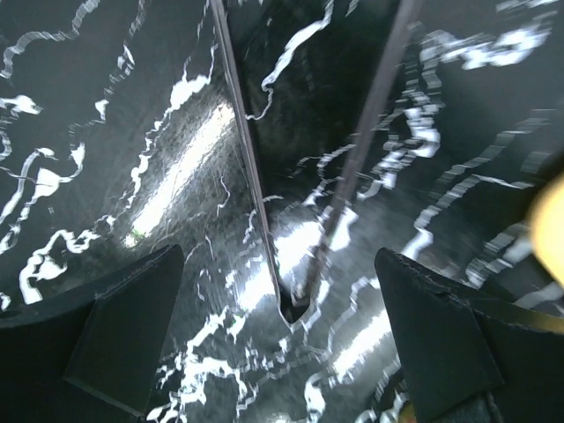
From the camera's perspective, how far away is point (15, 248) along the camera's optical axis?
9.13 inches

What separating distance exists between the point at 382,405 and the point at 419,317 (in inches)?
7.94

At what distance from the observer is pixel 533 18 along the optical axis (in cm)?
19.5

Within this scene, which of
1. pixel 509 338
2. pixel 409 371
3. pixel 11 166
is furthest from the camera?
pixel 11 166

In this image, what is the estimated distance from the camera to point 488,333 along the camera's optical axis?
0.07 m

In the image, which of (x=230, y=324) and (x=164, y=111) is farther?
(x=230, y=324)

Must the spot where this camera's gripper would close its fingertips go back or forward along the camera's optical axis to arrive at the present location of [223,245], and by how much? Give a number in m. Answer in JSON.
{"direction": "forward", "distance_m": 0.082}

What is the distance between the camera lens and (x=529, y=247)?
231 mm

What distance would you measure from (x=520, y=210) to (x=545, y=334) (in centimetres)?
19.8

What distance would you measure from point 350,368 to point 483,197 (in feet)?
0.51

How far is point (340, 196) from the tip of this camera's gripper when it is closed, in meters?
0.09

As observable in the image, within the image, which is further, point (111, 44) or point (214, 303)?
point (214, 303)

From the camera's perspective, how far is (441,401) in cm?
9.1

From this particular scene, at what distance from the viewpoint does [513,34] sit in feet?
0.65

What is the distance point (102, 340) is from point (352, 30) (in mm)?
196

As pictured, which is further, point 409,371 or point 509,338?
point 409,371

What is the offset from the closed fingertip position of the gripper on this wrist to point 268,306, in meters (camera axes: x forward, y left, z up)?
(0.094, 0.009, -0.046)

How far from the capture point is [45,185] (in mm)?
220

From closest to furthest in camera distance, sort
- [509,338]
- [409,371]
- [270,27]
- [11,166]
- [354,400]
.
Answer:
[509,338]
[409,371]
[270,27]
[11,166]
[354,400]

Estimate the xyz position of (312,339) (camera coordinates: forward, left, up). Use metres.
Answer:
(0.251, -0.021, -0.091)

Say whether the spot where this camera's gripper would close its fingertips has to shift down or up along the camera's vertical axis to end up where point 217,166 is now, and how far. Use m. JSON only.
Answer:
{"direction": "up", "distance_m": 0.050}

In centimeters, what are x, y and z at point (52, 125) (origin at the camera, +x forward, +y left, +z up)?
(21.0, 14.3, 5.5)

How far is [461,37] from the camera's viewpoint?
19.7cm

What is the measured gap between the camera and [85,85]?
20.4 cm

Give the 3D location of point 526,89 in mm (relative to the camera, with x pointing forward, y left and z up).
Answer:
(205, -147, 76)

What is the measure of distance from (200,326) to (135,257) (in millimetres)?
68

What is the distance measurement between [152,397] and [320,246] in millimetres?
179
